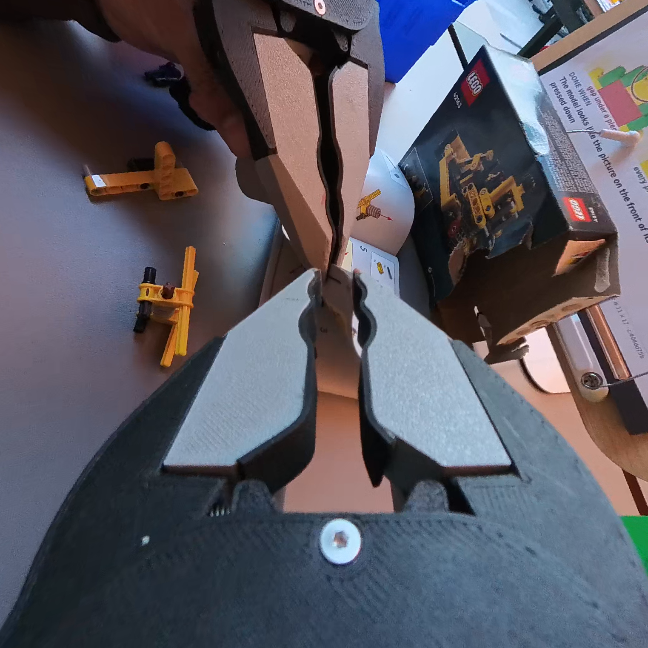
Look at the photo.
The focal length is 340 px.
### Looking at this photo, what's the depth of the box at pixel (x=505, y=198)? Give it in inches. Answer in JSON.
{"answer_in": 8.1}

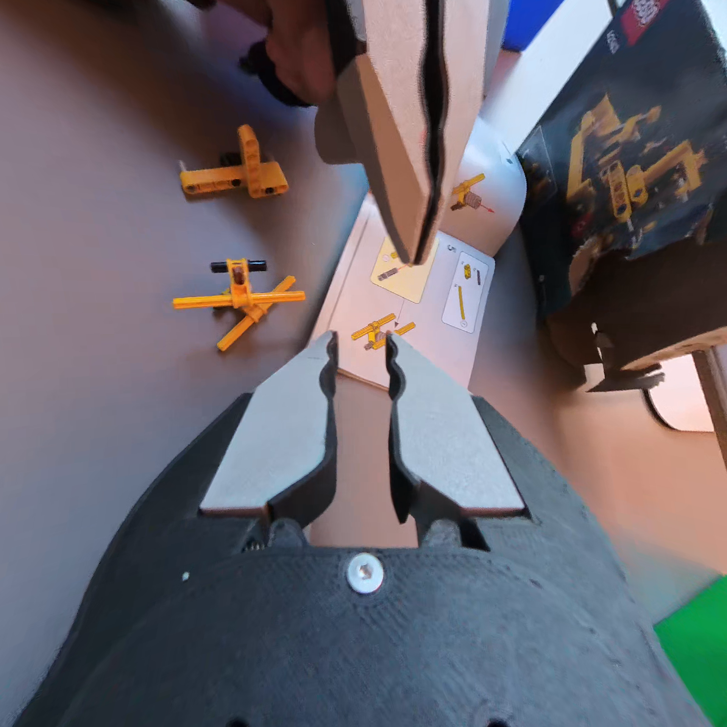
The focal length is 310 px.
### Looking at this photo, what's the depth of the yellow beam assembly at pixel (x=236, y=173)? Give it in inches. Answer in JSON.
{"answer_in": 6.7}

